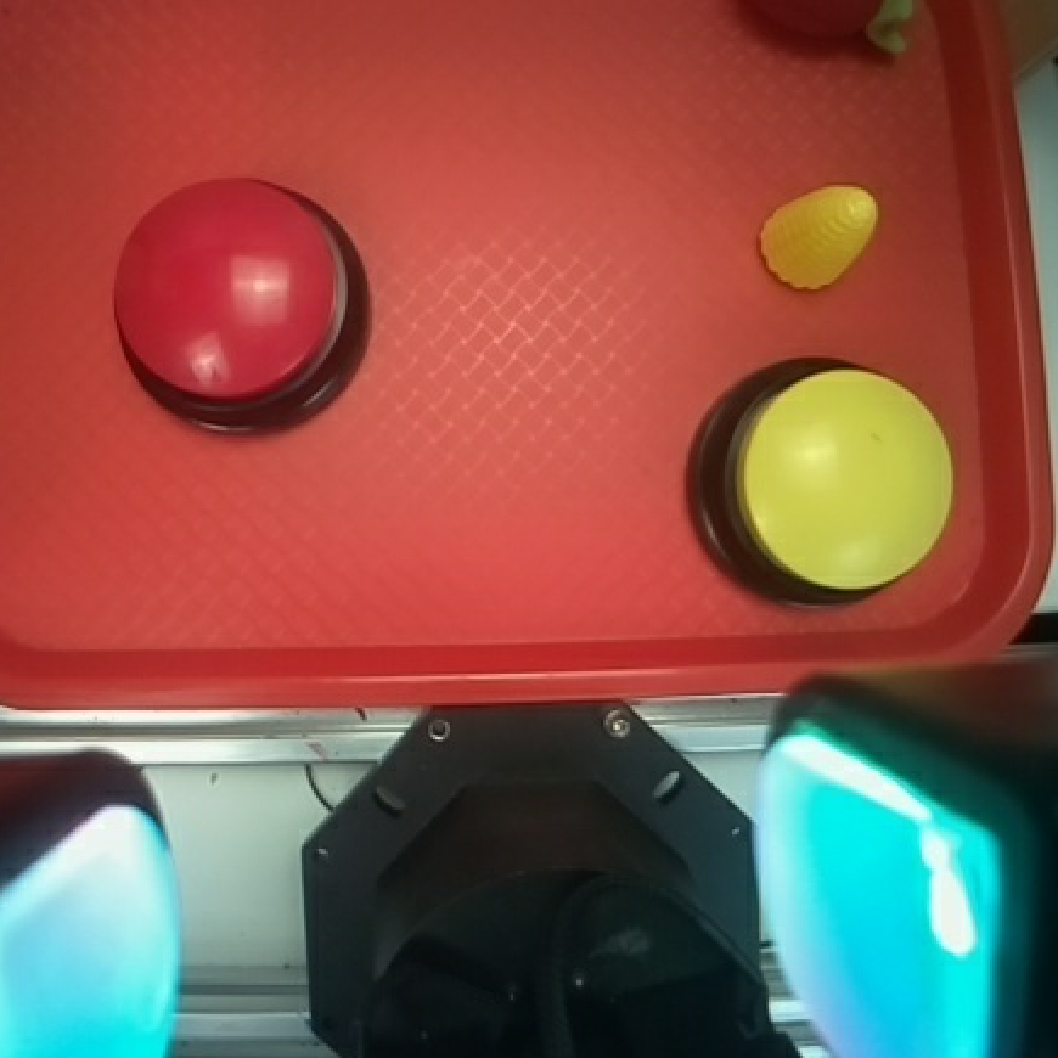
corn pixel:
<818, 237>
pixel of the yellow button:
<845, 480>
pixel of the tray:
<465, 618>
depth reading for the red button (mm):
231
